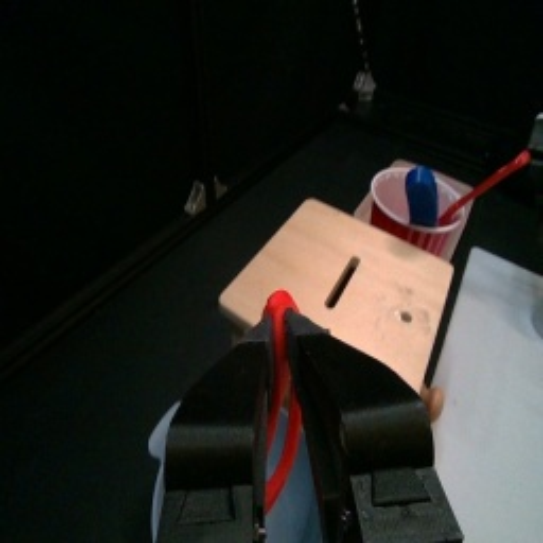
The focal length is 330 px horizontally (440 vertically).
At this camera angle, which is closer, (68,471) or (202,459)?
(202,459)

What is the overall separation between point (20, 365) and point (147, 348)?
132 millimetres

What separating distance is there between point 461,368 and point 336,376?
12.80 inches

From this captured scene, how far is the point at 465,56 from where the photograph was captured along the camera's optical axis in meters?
0.684

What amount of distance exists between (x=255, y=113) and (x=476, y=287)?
0.393 metres

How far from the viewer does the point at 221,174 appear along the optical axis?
0.547m

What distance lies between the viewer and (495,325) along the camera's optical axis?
1.265 feet

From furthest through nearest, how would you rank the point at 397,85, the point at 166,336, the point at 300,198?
the point at 397,85, the point at 300,198, the point at 166,336

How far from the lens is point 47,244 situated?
0.367 metres

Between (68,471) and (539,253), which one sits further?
(539,253)

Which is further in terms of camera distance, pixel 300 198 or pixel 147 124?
pixel 300 198

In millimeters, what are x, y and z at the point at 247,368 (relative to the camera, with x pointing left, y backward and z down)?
(7, -96, 21)

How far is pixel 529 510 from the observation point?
0.264 meters

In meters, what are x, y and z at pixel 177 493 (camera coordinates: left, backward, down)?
(0.020, -0.069, 0.035)

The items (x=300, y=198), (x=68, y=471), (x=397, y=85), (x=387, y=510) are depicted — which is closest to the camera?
(x=387, y=510)

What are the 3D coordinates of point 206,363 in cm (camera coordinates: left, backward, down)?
(7.0, -35.9, 7.4)

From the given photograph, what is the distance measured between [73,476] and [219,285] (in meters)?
0.220

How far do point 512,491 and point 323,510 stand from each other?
10.47 inches

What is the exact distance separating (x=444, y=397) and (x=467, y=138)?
0.549 meters

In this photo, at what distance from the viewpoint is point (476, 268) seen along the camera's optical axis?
1.479ft

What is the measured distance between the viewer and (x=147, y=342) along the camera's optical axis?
1.242 ft

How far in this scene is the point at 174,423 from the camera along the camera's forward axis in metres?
0.073

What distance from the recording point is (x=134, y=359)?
36.4 cm
